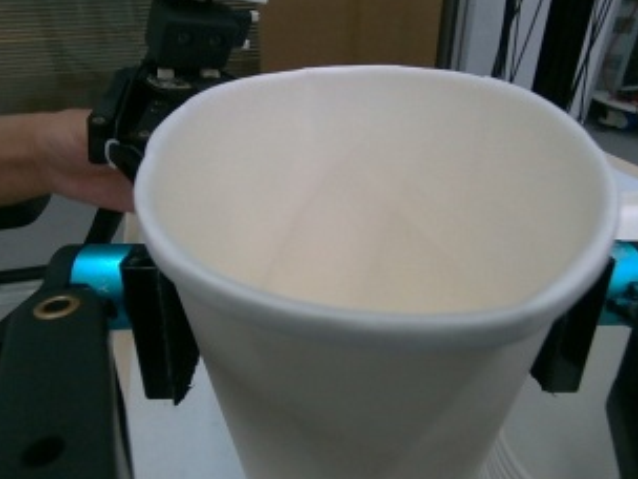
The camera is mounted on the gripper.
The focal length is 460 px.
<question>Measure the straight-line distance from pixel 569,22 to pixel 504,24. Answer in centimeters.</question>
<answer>23.6 centimeters</answer>
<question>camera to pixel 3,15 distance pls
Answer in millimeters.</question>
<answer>1642 millimeters</answer>
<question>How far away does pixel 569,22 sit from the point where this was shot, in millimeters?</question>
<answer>1319 millimeters</answer>
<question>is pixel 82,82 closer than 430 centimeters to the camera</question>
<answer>yes</answer>
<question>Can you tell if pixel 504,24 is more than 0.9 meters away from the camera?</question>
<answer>yes</answer>
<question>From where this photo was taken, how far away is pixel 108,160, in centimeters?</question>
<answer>20.2 centimeters</answer>
